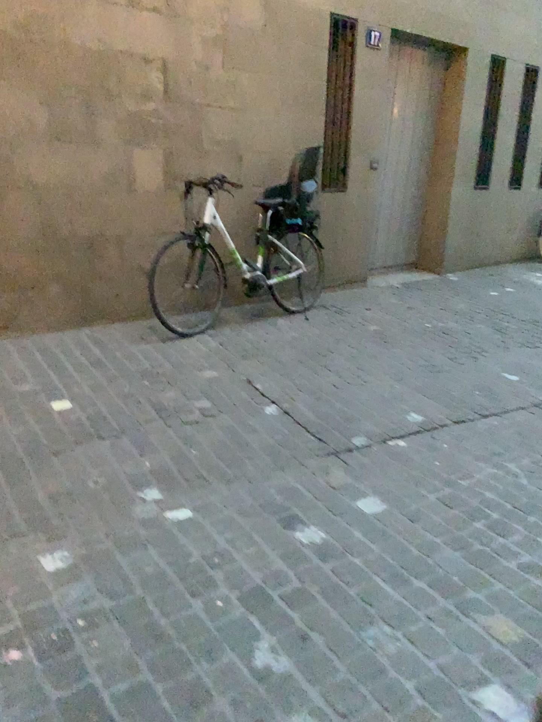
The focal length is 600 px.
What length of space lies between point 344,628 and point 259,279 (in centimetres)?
321

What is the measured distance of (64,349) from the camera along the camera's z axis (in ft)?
12.6

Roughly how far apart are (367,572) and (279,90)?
4031mm

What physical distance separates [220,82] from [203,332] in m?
1.85

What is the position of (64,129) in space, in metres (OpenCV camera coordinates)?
(-1.27, -1.39, 3.73)

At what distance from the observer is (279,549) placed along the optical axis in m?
2.13

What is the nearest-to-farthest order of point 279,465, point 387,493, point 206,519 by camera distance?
1. point 206,519
2. point 387,493
3. point 279,465

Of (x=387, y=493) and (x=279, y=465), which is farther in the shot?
(x=279, y=465)

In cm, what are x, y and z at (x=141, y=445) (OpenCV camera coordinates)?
(-60, 43, 281)

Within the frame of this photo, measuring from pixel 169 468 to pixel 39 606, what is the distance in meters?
0.90

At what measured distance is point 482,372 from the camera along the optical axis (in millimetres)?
4137

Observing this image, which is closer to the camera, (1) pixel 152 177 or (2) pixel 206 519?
(2) pixel 206 519

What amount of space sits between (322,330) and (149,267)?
4.68 ft

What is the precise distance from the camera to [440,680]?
1.60 metres

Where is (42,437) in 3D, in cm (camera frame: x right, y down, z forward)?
(-106, 39, 280)

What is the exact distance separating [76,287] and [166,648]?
2885mm

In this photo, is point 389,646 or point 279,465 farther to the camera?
point 279,465

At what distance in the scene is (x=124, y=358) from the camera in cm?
380

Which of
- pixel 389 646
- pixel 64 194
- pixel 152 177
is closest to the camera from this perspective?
pixel 389 646

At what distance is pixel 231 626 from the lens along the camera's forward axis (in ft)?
5.76

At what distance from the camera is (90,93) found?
3791mm

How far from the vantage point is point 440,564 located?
210 cm

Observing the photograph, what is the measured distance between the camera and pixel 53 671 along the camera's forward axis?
1.59 metres
